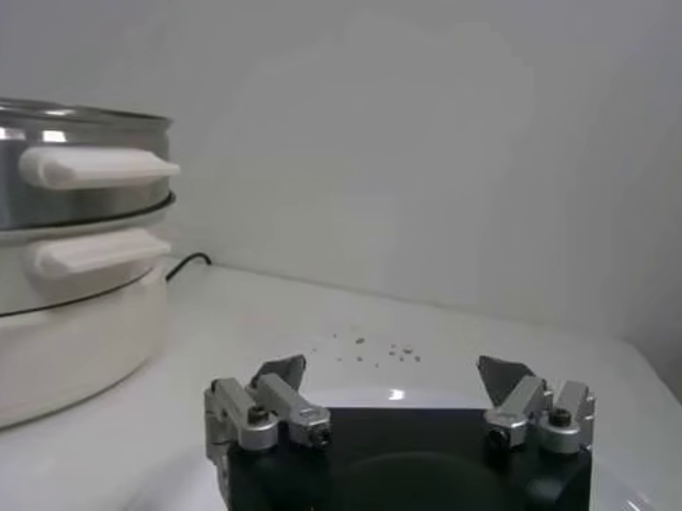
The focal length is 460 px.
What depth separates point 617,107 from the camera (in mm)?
528

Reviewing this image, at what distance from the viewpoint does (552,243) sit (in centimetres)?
58.8

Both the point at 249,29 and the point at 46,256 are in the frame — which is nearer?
the point at 46,256

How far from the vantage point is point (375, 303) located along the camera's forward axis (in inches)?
25.13

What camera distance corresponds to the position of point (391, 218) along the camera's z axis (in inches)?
25.25

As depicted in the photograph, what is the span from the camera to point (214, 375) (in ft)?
1.397

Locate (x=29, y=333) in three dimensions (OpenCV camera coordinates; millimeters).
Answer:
(-209, 53, 323)

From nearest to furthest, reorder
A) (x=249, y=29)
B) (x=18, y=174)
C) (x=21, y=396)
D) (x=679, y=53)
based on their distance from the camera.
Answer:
(x=18, y=174)
(x=21, y=396)
(x=679, y=53)
(x=249, y=29)

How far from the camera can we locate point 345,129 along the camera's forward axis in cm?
63.1

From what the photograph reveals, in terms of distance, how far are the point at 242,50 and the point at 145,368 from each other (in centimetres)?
44.6

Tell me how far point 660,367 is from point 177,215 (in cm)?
73.2

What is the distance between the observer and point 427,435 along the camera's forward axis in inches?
5.88

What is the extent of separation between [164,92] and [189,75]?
0.049 metres

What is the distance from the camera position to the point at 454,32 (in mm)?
561

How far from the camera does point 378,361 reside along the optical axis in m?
0.478

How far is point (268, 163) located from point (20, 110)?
398mm

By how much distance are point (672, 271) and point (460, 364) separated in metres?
0.314

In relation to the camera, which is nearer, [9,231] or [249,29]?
[9,231]

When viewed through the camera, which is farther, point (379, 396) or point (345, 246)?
point (345, 246)

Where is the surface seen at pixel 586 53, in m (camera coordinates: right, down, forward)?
(0.291, -0.239, 0.525)

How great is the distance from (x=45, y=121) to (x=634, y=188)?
1.959 ft

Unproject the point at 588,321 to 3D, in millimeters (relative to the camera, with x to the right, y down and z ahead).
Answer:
(334, 89, 598)

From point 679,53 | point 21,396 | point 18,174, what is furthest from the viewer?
point 679,53
